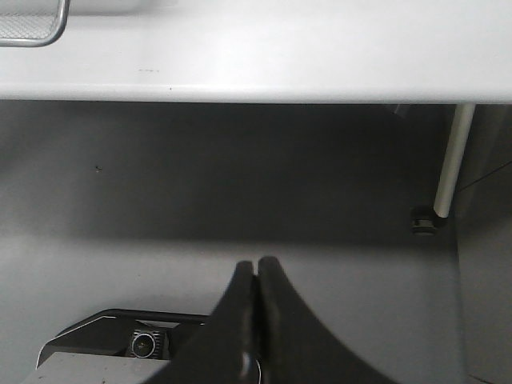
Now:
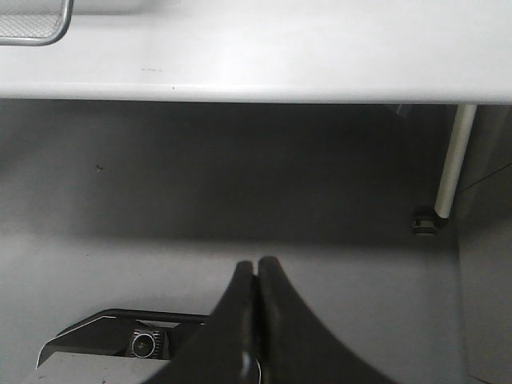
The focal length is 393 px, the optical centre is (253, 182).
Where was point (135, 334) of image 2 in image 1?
[135, 334]
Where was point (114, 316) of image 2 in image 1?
[114, 316]
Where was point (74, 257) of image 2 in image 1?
[74, 257]
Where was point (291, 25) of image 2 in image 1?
[288, 25]
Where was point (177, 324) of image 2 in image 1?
[177, 324]
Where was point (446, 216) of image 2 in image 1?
[445, 215]
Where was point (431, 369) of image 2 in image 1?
[431, 368]
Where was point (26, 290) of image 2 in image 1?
[26, 290]
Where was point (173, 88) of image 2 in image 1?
[170, 88]
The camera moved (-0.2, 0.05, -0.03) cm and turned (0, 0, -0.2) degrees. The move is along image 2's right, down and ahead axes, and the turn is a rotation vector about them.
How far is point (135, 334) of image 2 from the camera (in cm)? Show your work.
Same point in image 1: (135, 334)
Lens distortion: small
Without the rotation = (135, 334) rotated by (0, 0, 0.2) degrees = (134, 334)
Disparity in x = 134 − 135 = -1 px, too small to triangulate
Depth by eye ≈ 91.4 cm
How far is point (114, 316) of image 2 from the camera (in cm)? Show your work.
Same point in image 1: (114, 316)
Lens distortion: small
Without the rotation = (114, 316) rotated by (0, 0, 0.2) degrees = (114, 316)
Disparity in x = 114 − 114 = 0 px, too small to triangulate
Depth by eye ≈ 98.8 cm
